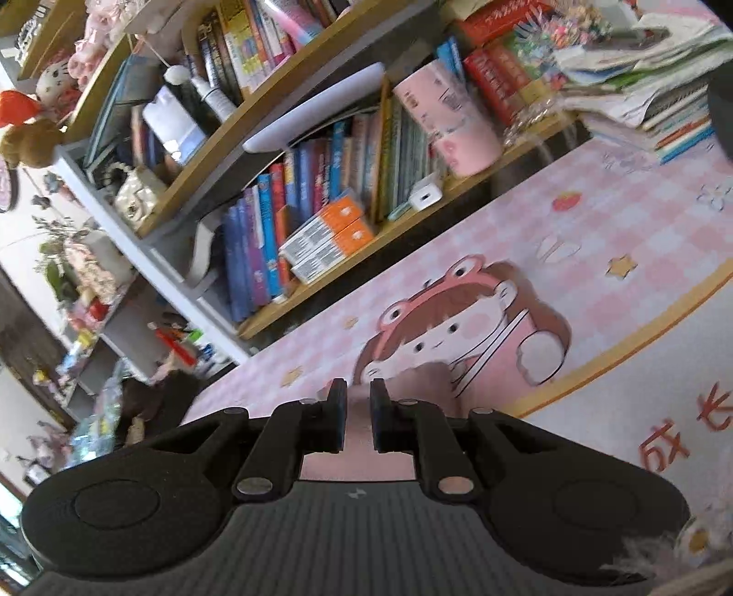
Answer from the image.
Input: Locate the mat and estimate the distance from the camera (mm).
Output: <618, 219>, 229 millimetres
